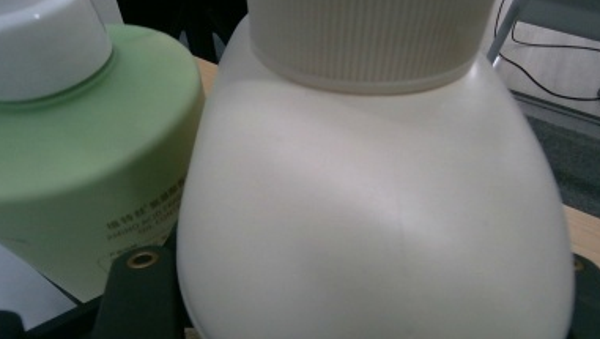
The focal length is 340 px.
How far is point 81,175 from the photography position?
0.264 feet

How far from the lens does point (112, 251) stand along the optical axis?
0.101m

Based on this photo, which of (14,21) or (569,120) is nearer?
(14,21)

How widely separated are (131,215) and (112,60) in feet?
0.148

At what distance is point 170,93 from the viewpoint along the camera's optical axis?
9.8 centimetres

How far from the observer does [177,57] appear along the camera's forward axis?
11.0cm

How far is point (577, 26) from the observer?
1.249 metres

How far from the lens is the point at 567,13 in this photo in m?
1.235

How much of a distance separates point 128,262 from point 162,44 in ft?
0.237

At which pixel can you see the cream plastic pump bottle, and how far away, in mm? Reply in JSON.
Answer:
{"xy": [375, 223], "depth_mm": 57}

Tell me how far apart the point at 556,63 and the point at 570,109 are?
13.08 inches

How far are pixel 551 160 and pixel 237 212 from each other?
4.721 feet

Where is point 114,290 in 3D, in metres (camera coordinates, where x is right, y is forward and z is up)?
(-0.039, 0.070, -0.025)

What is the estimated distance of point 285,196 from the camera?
6.0 cm

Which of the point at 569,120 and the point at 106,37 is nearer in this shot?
the point at 106,37

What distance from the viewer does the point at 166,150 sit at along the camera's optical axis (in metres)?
0.093

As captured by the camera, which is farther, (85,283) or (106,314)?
(85,283)

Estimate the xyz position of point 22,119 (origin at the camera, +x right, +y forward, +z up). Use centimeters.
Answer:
(-7.0, 8.5, 1.3)
